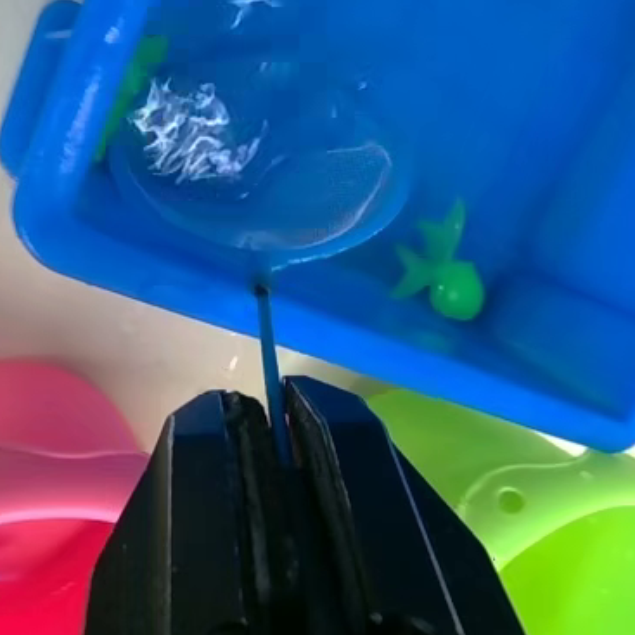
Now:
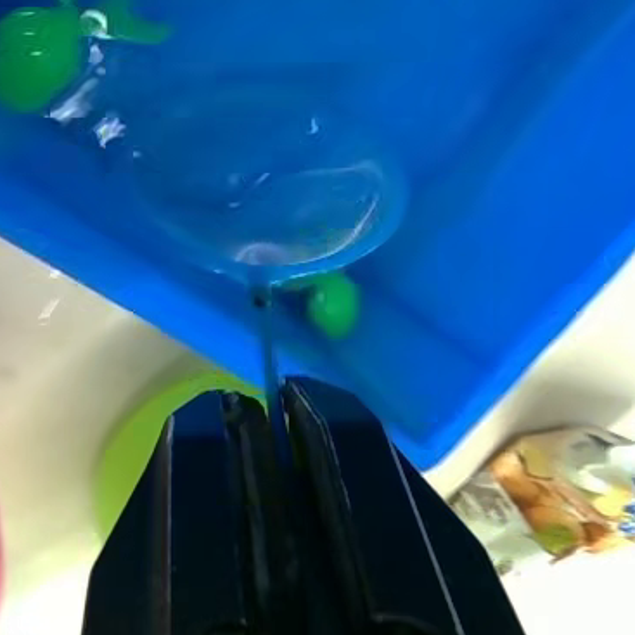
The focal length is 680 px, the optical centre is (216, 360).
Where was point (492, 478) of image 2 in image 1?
out of view
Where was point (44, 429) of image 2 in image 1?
hidden
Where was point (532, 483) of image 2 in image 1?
out of view
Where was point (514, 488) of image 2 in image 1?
out of view
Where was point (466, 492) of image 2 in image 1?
out of view
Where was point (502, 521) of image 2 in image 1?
out of view
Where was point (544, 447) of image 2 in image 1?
out of view
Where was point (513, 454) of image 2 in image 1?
out of view
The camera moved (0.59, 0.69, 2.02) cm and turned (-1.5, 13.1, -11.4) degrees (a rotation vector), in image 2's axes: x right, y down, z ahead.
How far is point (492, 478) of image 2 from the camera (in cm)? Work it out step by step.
Same point in image 1: out of view, so can't triangulate
Depth ≈ 35.4 cm
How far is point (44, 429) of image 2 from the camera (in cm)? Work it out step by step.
Same point in image 1: hidden, so can't triangulate
Depth ≈ 24.1 cm
